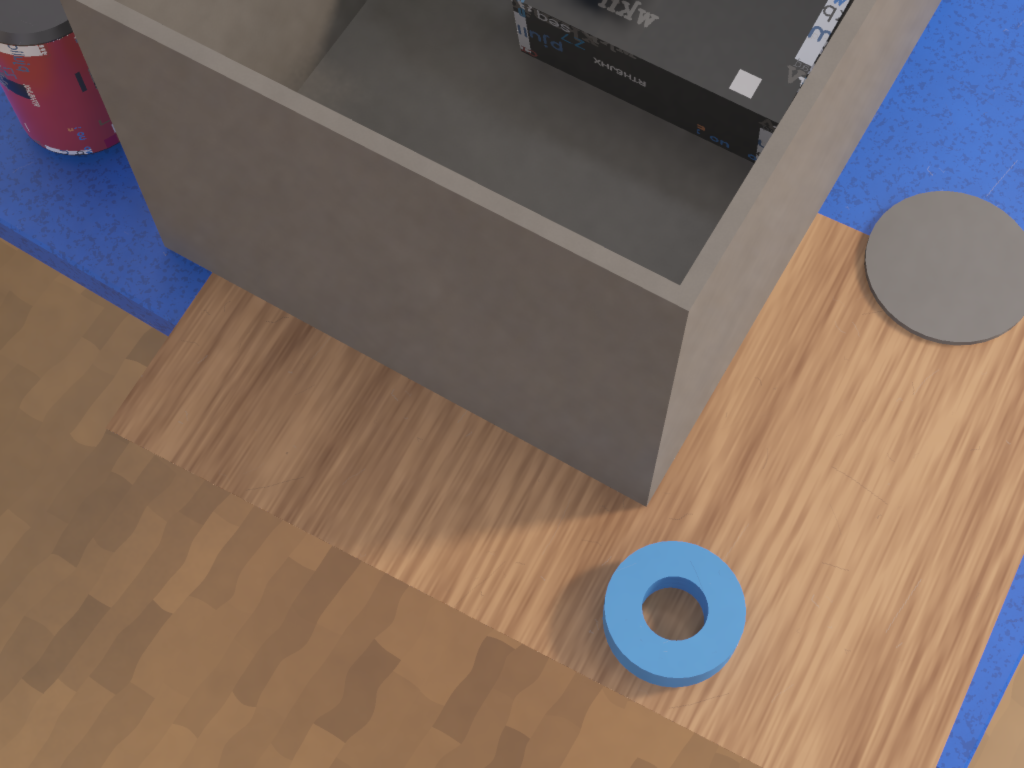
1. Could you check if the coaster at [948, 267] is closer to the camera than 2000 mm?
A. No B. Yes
B. Yes
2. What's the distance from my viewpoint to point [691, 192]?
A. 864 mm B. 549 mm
A. 864 mm
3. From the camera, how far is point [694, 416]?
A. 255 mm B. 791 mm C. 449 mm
B. 791 mm
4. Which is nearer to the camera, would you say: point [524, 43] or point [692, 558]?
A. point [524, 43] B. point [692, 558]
B. point [692, 558]
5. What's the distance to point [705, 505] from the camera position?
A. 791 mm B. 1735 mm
A. 791 mm
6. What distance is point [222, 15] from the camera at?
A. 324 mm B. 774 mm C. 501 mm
B. 774 mm
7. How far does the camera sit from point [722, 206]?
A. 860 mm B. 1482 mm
A. 860 mm
